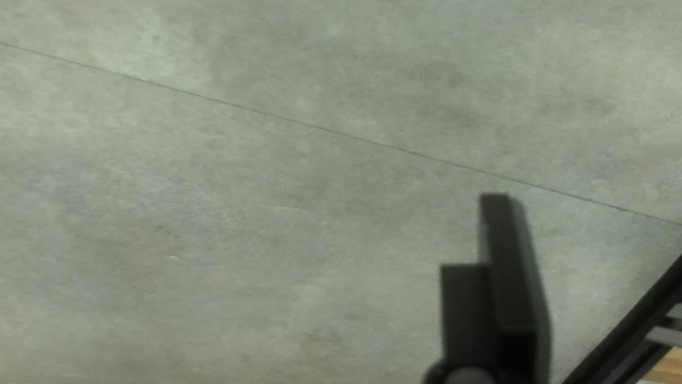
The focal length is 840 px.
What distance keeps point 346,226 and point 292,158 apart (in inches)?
1.71

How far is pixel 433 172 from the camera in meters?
0.335

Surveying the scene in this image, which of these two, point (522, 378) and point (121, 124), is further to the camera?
point (121, 124)

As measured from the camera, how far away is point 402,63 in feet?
0.980

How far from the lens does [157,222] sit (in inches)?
13.75

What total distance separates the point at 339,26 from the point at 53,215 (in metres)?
0.141

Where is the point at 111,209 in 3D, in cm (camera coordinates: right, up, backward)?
(-8.9, -0.7, -34.5)

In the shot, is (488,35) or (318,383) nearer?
(488,35)

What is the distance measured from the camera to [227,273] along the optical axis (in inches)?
14.65

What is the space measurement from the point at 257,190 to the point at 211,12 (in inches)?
3.16

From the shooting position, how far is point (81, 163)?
32.8 cm

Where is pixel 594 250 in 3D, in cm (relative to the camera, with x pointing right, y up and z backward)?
(11.5, -2.6, -37.0)

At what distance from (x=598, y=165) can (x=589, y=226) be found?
3.7 cm

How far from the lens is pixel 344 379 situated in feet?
1.411

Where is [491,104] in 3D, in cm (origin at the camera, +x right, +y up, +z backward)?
(5.6, 3.3, -31.2)

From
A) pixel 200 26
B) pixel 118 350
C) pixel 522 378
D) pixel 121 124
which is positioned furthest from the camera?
pixel 118 350

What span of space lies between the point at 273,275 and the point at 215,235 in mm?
34

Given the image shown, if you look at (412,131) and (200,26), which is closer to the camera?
(200,26)

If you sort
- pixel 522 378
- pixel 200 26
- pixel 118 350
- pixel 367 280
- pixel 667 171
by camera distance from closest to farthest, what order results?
pixel 522 378 < pixel 200 26 < pixel 667 171 < pixel 367 280 < pixel 118 350

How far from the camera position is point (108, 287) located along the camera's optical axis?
376 mm

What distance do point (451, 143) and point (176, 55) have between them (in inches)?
4.15

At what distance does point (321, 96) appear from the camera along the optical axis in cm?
30.8

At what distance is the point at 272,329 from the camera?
401 millimetres
